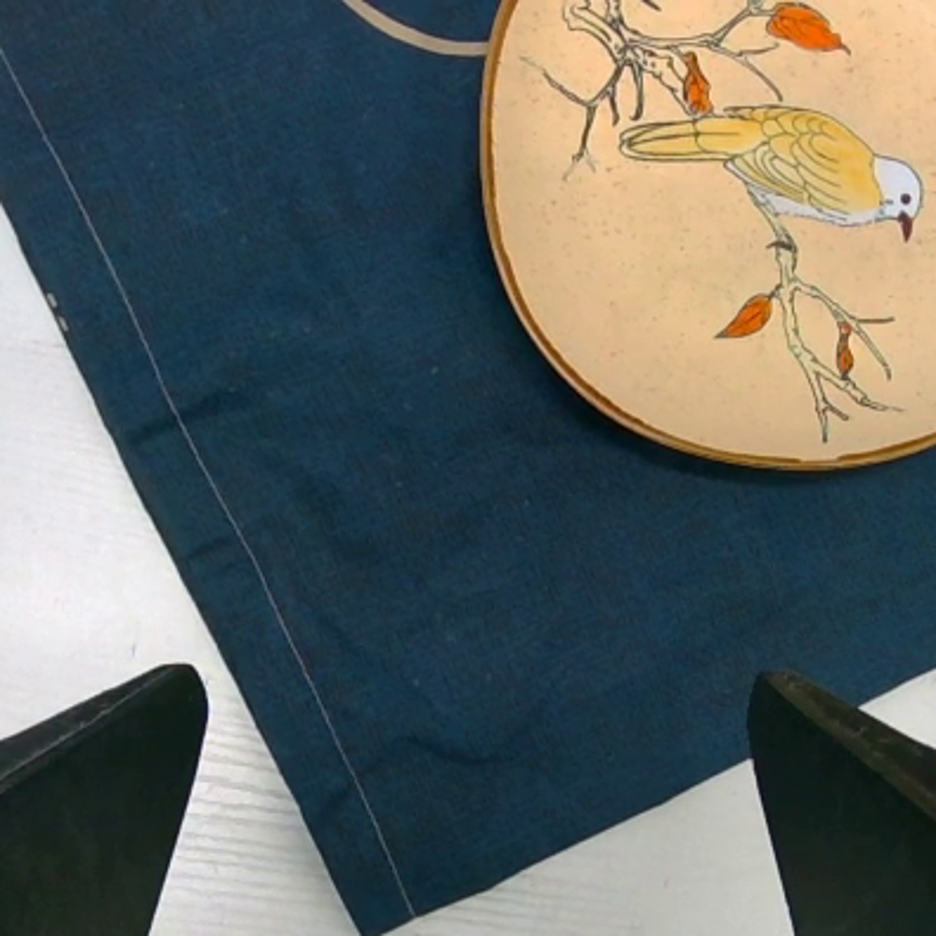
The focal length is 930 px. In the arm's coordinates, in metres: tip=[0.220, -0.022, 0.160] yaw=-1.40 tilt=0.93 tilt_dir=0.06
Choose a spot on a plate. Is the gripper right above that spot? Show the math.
Plate: pixel (781, 211)
Where the gripper would land: (426, 652)
Offset right in the image ≈ 0.114 m
Offset up in the image ≈ 0.146 m
Image right, in the arm's axes = (cos(yaw), sin(yaw)) = (cos(-1.40), sin(-1.40)) = (0.170, -0.985)
Image up, in the arm's axes = (-sin(yaw), cos(yaw)) = (0.985, 0.170)
Move = offset right × image right + offset up × image up = 0.114 × (0.170, -0.985) + 0.146 × (0.985, 0.170) = (0.163, -0.087) m
Goal = tip + move = (0.220, -0.022) + (0.163, -0.087) = (0.383, -0.109) m
Length of the move = √(0.163² + (-0.087)²) = 0.185 m
Lined up (within 0.02 m)? 0.185 ≥ 0.02, so no
